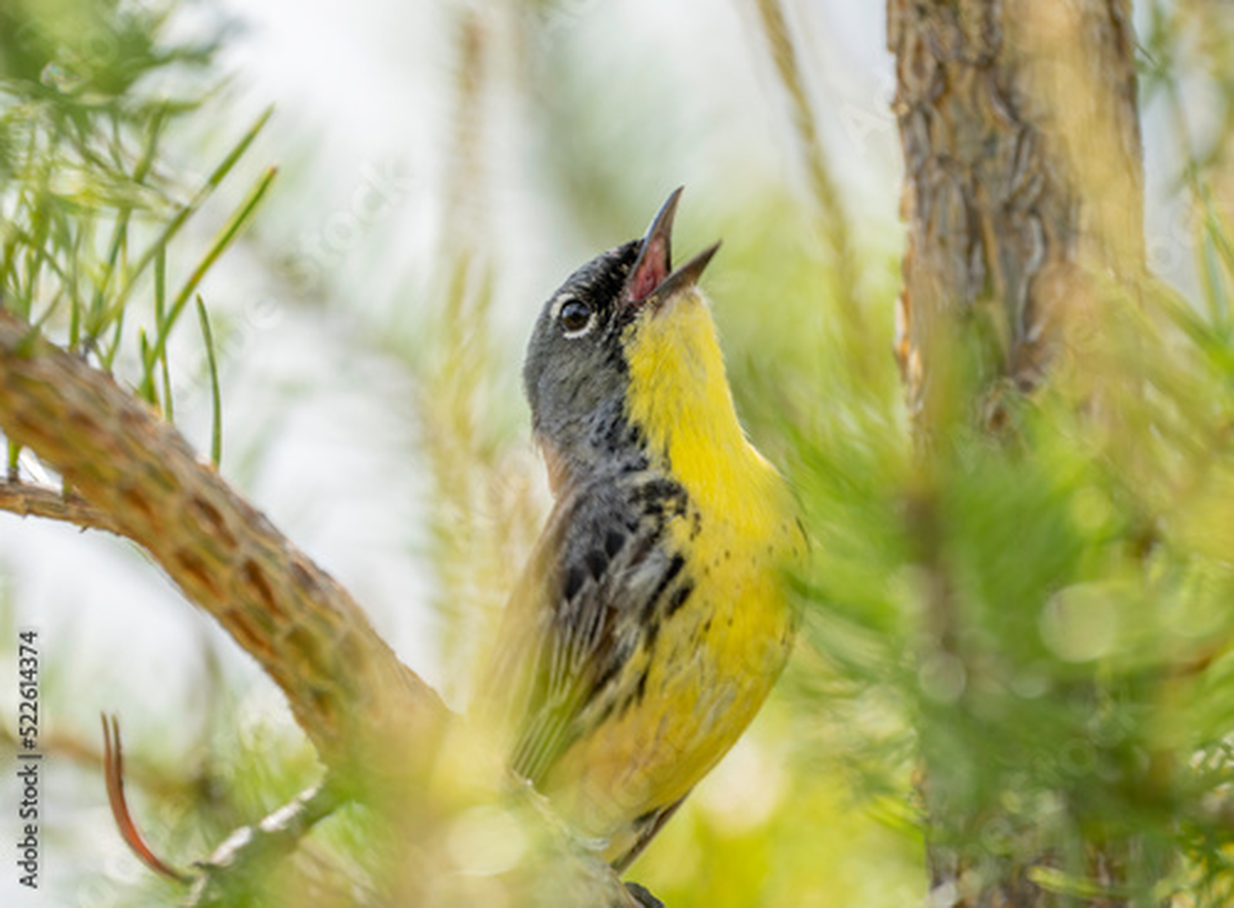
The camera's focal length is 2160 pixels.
- the yellow-breasted bird measured width: 41mm
- measured depth of the yellow-breasted bird: 340mm
